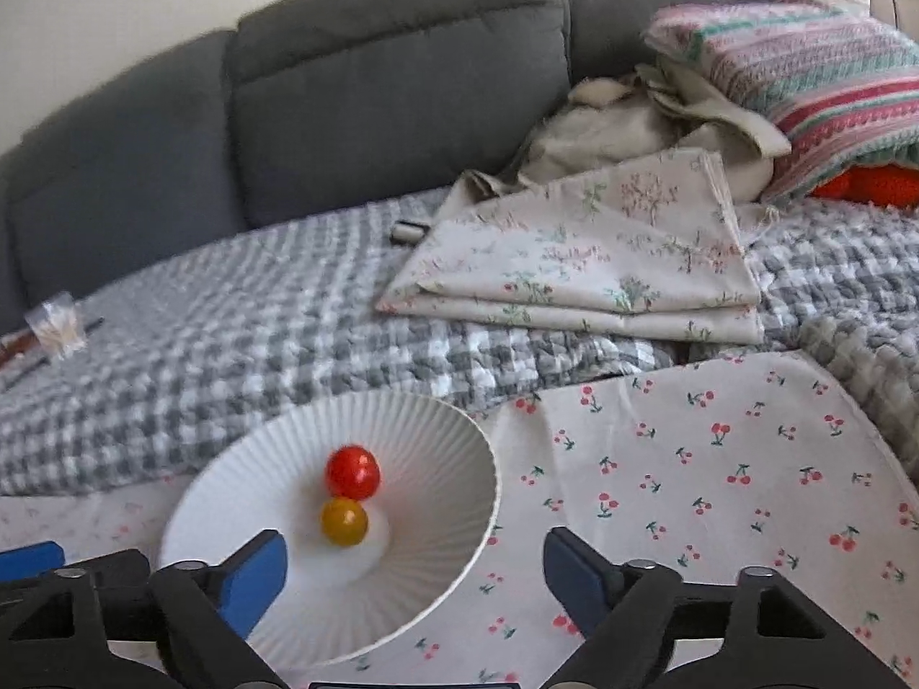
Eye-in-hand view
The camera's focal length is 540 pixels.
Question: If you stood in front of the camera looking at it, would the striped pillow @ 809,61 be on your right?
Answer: no

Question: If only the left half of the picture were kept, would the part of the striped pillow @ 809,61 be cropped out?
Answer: yes

